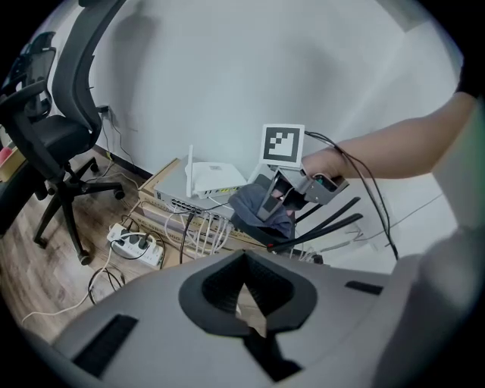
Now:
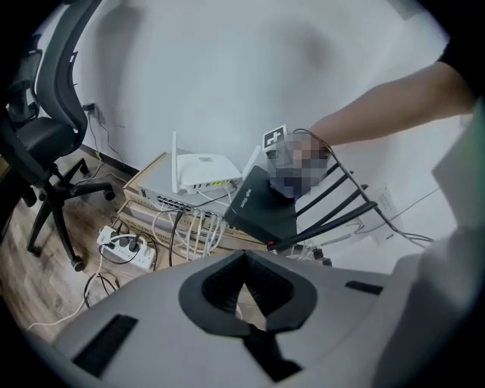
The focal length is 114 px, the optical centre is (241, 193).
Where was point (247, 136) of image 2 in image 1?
[253, 147]
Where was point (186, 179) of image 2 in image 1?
[198, 185]
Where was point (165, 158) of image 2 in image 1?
[178, 164]
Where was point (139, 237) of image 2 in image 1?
[149, 236]
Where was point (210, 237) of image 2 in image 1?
[217, 238]
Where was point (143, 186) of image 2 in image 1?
[159, 190]
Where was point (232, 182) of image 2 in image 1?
[238, 189]
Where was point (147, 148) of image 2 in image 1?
[158, 152]
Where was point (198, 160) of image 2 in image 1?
[208, 168]
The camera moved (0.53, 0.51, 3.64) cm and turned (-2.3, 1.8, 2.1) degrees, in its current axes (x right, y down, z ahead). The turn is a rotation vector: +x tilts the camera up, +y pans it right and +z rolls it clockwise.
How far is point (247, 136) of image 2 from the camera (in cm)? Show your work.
Match in image 1: (253, 147)
Lens distortion: small
With the camera's turn undone = (253, 147) rotated by (2.3, -1.8, -2.1) degrees = (248, 141)
Shift in y = 141 - 136 = 5 px, too small to triangulate
Estimated depth ≈ 39.5 cm
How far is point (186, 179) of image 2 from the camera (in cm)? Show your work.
Match in image 1: (198, 185)
Lens distortion: small
With the camera's turn undone = (198, 185) rotated by (2.3, -1.8, -2.1) degrees = (193, 182)
Shift in x = 193 - 186 = 7 px, too small to triangulate
Estimated depth ≈ 24.1 cm
